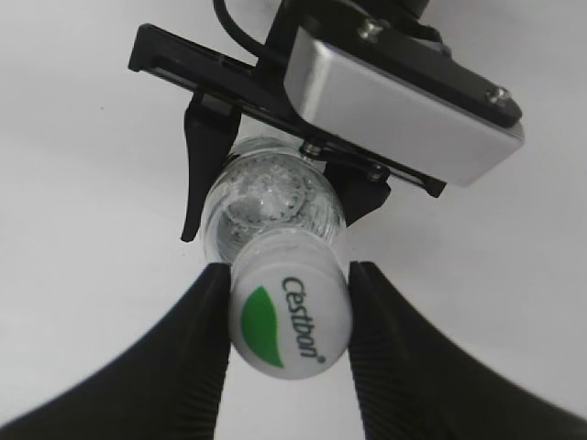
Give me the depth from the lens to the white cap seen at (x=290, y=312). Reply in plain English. The white cap seen at (x=290, y=312) sits about 10.5 cm away.
